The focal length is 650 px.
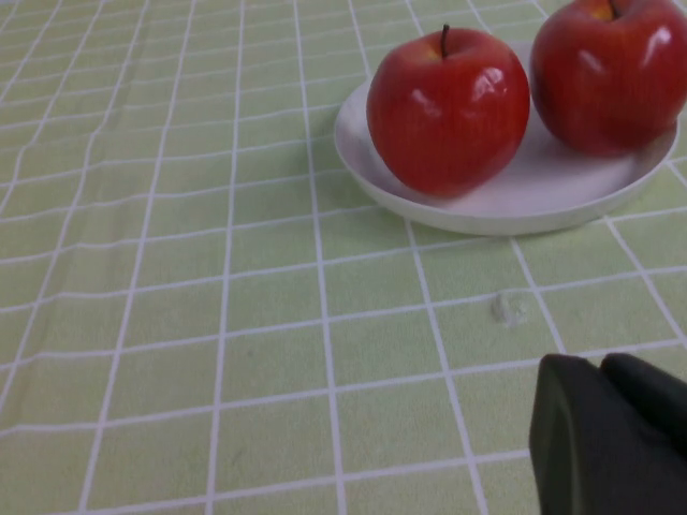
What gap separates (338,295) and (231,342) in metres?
0.055

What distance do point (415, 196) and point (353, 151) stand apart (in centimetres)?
5.3

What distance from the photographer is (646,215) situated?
1.070ft

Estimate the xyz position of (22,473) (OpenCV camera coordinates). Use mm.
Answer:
(-125, 80, 259)

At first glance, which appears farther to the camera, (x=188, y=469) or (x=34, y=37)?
(x=34, y=37)

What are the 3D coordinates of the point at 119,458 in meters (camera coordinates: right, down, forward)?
(-0.087, 0.074, 0.259)

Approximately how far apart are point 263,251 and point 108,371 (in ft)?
0.318

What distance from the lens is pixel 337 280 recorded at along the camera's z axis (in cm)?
31.9

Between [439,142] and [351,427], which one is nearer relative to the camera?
[351,427]

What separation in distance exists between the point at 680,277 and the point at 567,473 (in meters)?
0.233

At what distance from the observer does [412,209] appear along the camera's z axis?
1.074 ft

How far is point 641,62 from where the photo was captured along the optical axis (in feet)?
1.010

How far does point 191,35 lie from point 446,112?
340 mm

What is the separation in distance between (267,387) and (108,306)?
10.2 centimetres

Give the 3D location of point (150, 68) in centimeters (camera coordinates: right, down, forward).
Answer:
(-15.0, -16.3, 52.2)

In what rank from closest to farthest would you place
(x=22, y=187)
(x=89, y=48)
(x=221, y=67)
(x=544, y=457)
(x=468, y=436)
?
1. (x=544, y=457)
2. (x=468, y=436)
3. (x=22, y=187)
4. (x=221, y=67)
5. (x=89, y=48)

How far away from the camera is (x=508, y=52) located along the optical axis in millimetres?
314

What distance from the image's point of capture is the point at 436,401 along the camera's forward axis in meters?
0.261

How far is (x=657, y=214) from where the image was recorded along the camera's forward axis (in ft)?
1.069

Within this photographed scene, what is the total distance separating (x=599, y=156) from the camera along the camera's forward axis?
1.162 ft

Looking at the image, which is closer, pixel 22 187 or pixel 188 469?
pixel 188 469

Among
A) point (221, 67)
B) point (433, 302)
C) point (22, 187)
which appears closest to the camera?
point (433, 302)

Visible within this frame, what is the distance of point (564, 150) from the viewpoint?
14.52 inches
